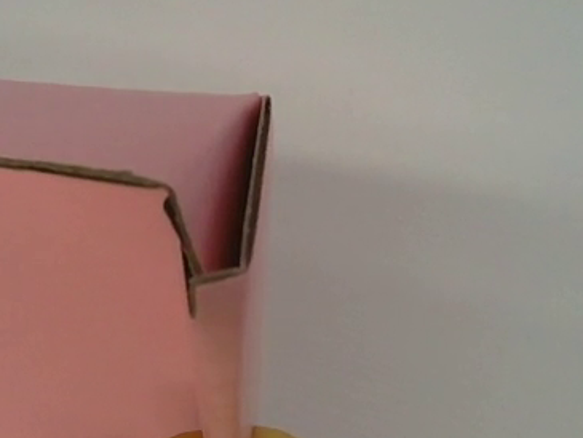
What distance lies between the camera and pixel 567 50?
1.238ft

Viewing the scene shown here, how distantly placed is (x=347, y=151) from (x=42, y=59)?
0.667ft

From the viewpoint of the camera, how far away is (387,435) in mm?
247

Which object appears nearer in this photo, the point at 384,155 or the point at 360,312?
the point at 360,312

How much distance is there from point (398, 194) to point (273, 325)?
9.4 cm

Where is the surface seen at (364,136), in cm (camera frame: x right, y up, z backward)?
(3.8, 4.4, -34.0)

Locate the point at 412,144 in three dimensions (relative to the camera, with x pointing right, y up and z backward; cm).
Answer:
(6.2, 3.9, -33.6)

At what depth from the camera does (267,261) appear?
0.293m

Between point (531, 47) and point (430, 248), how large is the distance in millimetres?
158

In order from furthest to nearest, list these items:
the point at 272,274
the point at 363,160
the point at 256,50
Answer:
the point at 256,50 → the point at 363,160 → the point at 272,274

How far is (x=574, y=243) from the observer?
0.983 ft

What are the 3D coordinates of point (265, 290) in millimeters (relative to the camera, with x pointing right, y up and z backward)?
(-12, -32, -284)

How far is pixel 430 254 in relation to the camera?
29.6 centimetres

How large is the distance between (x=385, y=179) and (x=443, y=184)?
2.8cm

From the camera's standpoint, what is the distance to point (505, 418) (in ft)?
0.826

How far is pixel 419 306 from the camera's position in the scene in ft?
0.920

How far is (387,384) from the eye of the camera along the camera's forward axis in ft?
0.850

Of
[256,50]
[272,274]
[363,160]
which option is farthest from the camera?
[256,50]

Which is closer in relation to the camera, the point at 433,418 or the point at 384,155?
the point at 433,418

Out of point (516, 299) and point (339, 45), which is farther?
point (339, 45)

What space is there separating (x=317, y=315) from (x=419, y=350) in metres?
0.045

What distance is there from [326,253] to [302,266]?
0.044ft

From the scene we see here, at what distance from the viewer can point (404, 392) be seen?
0.257 m
